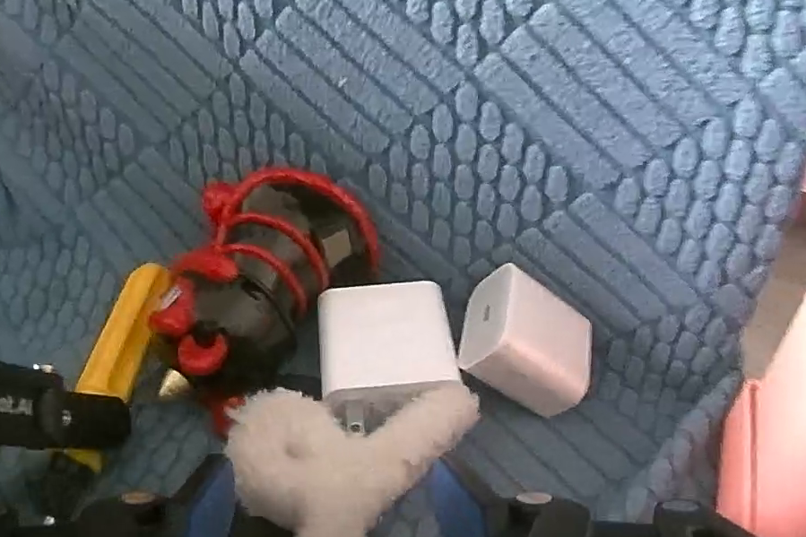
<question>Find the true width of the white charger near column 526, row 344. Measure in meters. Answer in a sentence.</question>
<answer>For the white charger near column 526, row 344, the width is 0.051 m.</answer>
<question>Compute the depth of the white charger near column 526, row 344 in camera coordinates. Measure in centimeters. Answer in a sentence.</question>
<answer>The z-distance from the camera to the white charger near column 526, row 344 is 21.6 cm.</answer>
